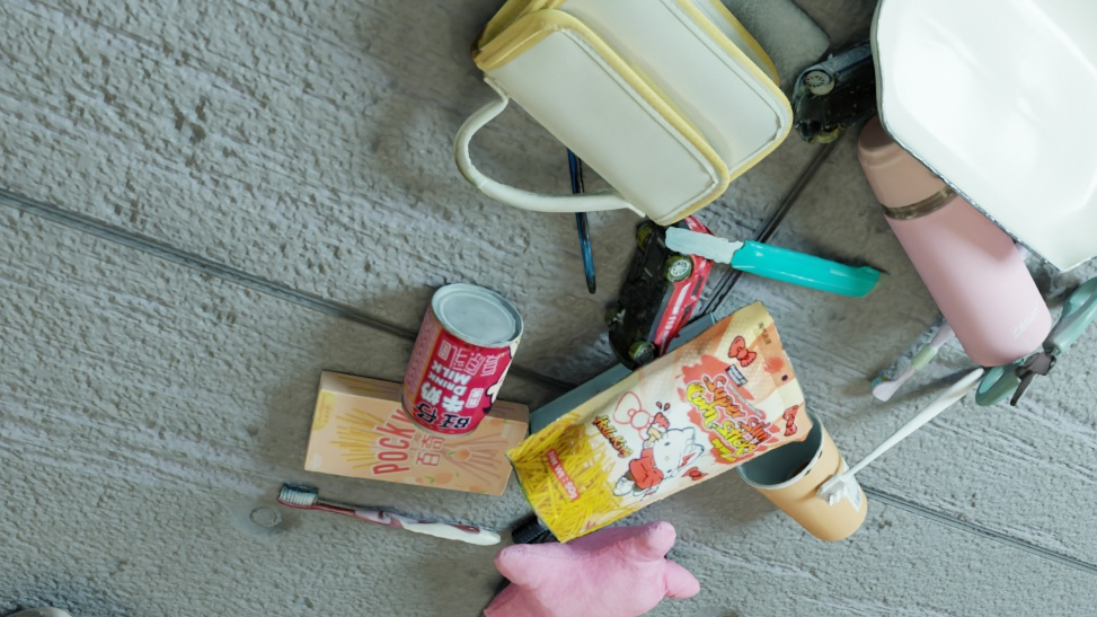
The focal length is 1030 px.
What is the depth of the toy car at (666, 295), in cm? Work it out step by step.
Opposite edges: (666, 228), (617, 357)
Real size ≈ 9.6 cm
Size in pixels = √((666 - 617)² + (357 - 228)²) = 138 px
Distance = focal length × real size / size in pixels = 1030 × 9.6 / 138 = 71.7 cm
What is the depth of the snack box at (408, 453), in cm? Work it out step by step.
Opposite edges: (314, 405), (522, 439)
Real size ≈ 16.3 cm
Size in pixels = √((522 - 314)² + (439 - 405)²) = 211 px
Distance = focal length × real size / size in pixels = 1030 × 16.3 / 211 = 79.6 cm
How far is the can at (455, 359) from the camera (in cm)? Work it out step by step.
Opposite edges: (487, 288), (430, 430)
Real size ≈ 10.8 cm
Size in pixels = √((487 - 430)² + (430 - 288)²) = 153 px
Distance = focal length × real size / size in pixels = 1030 × 10.8 / 153 = 72.7 cm
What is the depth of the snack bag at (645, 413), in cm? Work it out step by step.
Opposite edges: (519, 485), (791, 364)
Real size ≈ 21.4 cm
Size in pixels = √((791 - 519)² + (485 - 364)²) = 298 px
Distance = focal length × real size / size in pixels = 1030 × 21.4 / 298 = 74.0 cm
